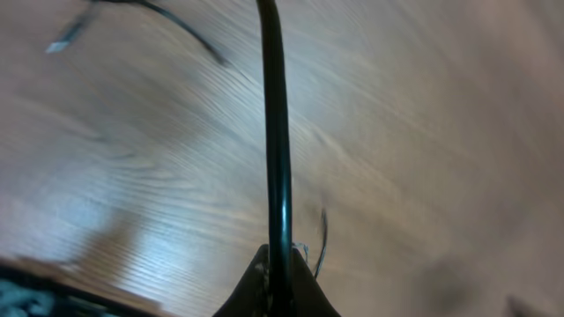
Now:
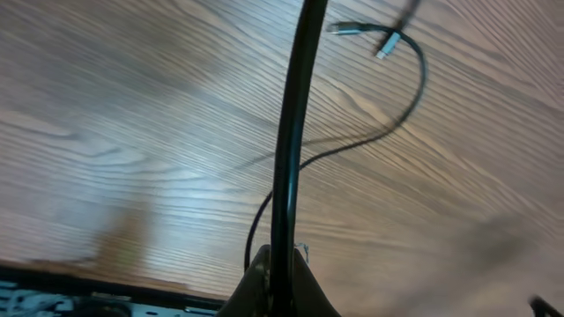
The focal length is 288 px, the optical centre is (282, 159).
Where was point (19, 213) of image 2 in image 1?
[30, 204]
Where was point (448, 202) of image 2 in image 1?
[402, 238]
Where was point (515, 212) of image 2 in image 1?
[459, 254]
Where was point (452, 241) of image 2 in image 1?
[409, 280]
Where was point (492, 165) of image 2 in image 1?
[433, 206]
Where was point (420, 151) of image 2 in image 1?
[374, 186]
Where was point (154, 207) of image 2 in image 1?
[150, 213]
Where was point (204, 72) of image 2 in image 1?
[213, 102]
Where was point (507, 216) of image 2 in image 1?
[453, 257]
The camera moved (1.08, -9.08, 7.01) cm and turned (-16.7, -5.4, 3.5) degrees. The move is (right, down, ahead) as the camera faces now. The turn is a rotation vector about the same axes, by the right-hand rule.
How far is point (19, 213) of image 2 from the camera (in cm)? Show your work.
Match in image 1: (30, 204)
Lens distortion: small
With the camera's turn undone = (30, 204) rotated by (16.7, 5.4, -3.5) degrees = (77, 133)
Disparity in y = 133 − 213 = -80 px
Pixels from centre = 133 − 159 = -26 px
Depth = (focal length × move down − pixels from centre × move ahead) ÷ disparity = (288 × (-9.08) − (-26) × 7.01) ÷ (-80) = (-2615.04 − (-182.26)) ÷ (-80) = -2432.78 ÷ (-80) = 30.4 cm
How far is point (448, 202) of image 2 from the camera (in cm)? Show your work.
Match in image 1: (402, 238)
Lens distortion: small
With the camera's turn undone = (402, 238) rotated by (16.7, 5.4, -3.5) degrees = (433, 145)
Disparity in y = 145 − 202 = -57 px
Pixels from centre = 145 − 159 = -14 px
Depth = (focal length × move down − pixels from centre × move ahead) ÷ disparity = (288 × (-9.08) − (-14) × 7.01) ÷ (-57) = (-2615.04 − (-98.14)) ÷ (-57) = -2516.9 ÷ (-57) = 44.2 cm
